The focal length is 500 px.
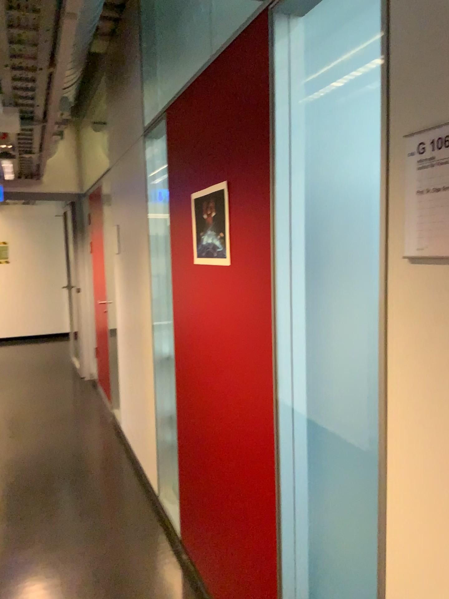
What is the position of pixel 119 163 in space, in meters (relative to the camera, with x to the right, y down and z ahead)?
(-0.71, -0.88, 3.40)

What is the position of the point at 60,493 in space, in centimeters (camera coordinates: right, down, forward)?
(-102, 126, 312)

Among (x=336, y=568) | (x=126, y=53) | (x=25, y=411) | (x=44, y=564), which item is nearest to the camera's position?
(x=336, y=568)

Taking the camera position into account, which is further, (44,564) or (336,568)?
(44,564)

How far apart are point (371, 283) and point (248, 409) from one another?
68cm

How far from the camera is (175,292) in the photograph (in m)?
2.23

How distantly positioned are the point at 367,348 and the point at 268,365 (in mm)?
408

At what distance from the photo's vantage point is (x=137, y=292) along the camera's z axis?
3.26m

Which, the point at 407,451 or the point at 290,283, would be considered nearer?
the point at 407,451

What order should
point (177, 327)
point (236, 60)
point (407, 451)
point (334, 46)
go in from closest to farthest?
point (407, 451)
point (334, 46)
point (236, 60)
point (177, 327)

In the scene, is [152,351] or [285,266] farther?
[152,351]

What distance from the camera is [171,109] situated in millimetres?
2139

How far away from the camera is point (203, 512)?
2.12 metres

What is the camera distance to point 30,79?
7.32ft

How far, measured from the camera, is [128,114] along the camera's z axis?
3352 millimetres

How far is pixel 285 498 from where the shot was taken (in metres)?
1.48

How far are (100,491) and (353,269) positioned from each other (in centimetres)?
258

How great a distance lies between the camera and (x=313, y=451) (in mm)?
1401

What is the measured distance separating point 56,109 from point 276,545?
267 centimetres

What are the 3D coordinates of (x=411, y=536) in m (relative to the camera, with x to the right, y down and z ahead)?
(0.34, 0.44, 0.91)

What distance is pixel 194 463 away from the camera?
2.19 metres

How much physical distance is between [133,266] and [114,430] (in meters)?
1.52

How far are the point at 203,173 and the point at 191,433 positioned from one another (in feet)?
3.64
